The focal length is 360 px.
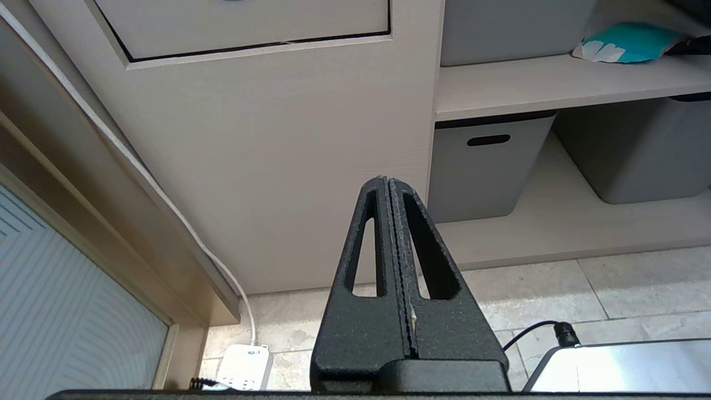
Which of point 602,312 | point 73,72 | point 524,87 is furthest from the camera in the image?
point 602,312

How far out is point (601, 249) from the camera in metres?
0.804

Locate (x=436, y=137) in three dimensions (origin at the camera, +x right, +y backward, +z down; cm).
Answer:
(14.8, -66.2, -12.2)

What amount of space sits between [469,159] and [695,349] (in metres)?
0.430

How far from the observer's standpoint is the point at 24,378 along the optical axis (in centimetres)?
40.7

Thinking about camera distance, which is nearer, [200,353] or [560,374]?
[560,374]

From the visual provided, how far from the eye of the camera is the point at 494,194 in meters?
0.805

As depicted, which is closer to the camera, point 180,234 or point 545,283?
point 180,234

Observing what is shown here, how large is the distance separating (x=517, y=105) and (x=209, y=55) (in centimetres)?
41.0

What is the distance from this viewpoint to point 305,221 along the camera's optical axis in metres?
0.633

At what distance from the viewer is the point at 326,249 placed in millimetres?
703

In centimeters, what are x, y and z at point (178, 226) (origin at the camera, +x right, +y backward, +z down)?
(-28.5, -57.1, 3.7)

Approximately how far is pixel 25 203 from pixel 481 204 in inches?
31.33

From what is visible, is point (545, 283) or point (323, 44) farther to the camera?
point (545, 283)

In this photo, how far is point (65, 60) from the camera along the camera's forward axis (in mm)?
385

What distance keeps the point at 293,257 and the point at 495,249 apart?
1.505 ft

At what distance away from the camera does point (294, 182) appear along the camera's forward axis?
0.561m

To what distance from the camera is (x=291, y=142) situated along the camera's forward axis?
504mm

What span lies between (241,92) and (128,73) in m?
0.125

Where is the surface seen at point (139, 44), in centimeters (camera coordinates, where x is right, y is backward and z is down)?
(-24.4, -40.0, -17.9)

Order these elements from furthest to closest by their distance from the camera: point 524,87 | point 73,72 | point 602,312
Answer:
1. point 602,312
2. point 524,87
3. point 73,72

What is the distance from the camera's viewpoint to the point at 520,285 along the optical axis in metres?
0.803

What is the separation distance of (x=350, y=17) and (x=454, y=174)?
1.399 ft
